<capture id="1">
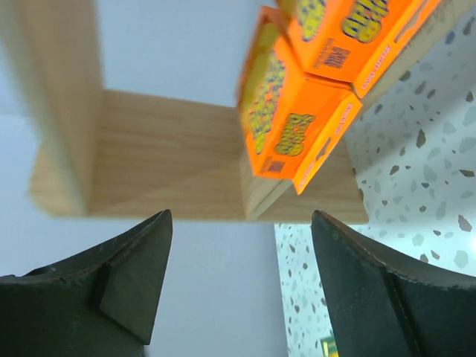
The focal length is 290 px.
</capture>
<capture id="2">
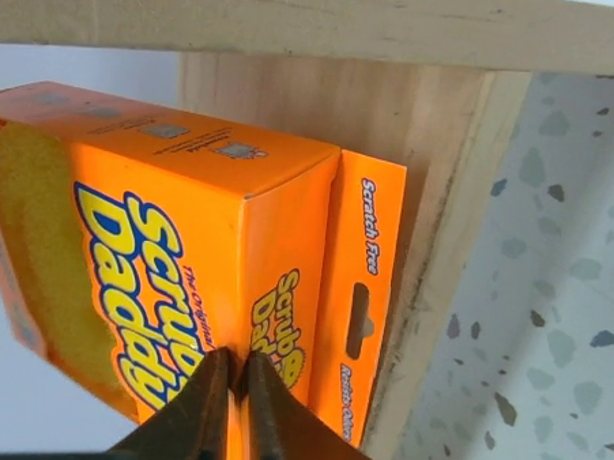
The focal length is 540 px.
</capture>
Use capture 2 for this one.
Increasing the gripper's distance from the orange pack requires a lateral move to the right.
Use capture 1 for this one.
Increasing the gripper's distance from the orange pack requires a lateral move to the left.
